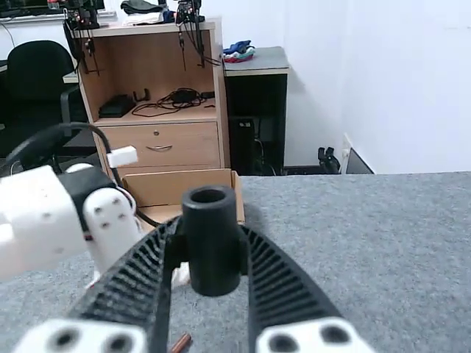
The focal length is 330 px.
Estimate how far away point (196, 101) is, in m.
1.361
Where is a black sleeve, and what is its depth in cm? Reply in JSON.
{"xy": [209, 238], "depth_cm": 11.6}
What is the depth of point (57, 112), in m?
1.556
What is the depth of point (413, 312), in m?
0.363
